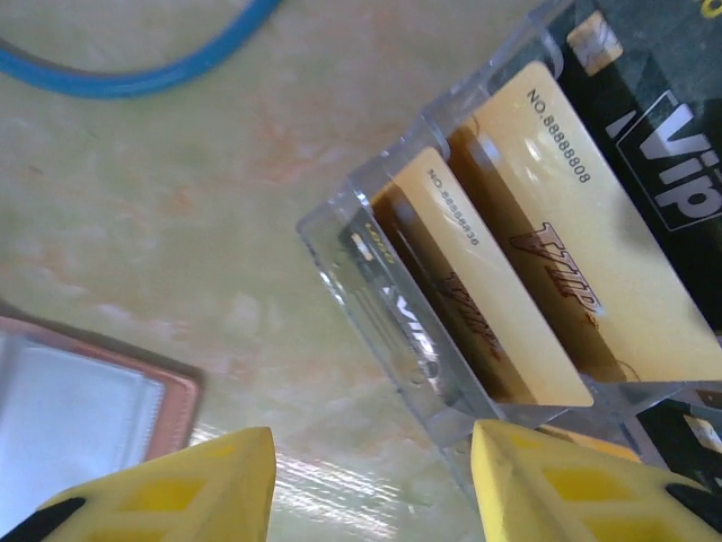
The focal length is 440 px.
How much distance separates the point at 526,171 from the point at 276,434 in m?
0.151

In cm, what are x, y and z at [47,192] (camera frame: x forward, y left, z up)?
(19.2, 14.0, 3.5)

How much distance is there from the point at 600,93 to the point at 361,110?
0.106 metres

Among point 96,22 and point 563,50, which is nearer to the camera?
point 563,50

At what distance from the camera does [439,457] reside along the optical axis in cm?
19.4

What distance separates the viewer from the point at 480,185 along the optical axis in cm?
12.6

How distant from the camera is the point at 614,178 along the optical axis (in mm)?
97

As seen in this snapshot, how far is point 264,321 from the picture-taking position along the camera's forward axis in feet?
0.633

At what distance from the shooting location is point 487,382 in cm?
15.3

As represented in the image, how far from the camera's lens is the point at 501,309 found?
12.8 centimetres

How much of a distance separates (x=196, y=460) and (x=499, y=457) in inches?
2.05

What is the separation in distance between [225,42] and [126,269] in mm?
107

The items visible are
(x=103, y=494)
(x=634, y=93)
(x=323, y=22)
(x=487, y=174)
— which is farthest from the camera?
(x=323, y=22)

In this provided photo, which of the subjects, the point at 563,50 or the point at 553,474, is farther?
the point at 563,50

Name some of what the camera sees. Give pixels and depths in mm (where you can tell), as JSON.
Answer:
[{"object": "credit cards", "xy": [553, 272], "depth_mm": 121}, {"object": "clear plastic rack", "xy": [372, 306]}]

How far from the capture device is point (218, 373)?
194 millimetres

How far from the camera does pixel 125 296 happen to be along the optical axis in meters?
0.194

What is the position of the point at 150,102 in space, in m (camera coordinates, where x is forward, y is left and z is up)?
(0.190, 0.093, 0.074)
